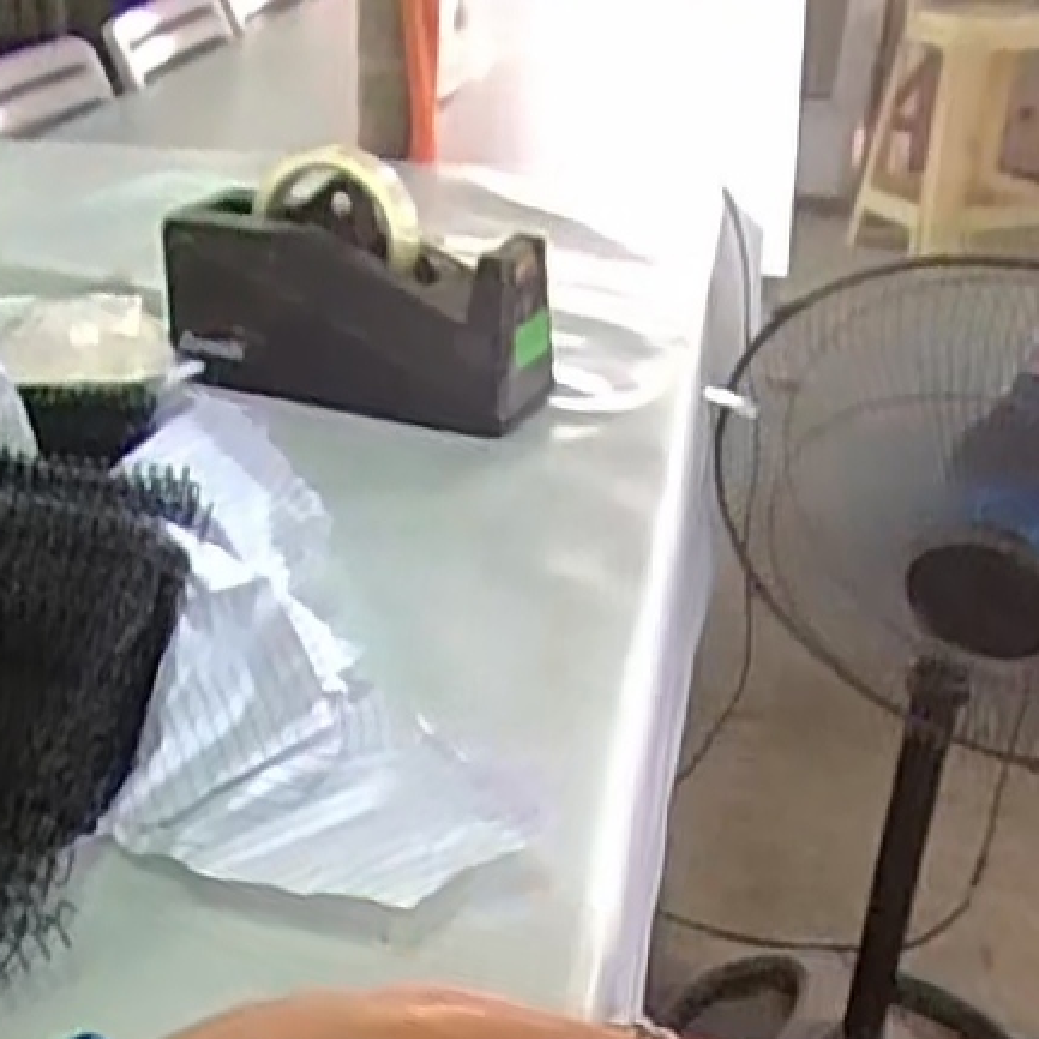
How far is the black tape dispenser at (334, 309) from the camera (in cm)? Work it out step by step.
Endpoints: (160, 244), (552, 319)
Physical span ≈ 21.1 cm
Span in the image = √((552 − 160)² + (319 − 244)²) = 399 px
Focal length ≈ 1530 px
Depth = focal length × physical span / span in the image = 1530 × 21.1 / 399 = 80.9 cm
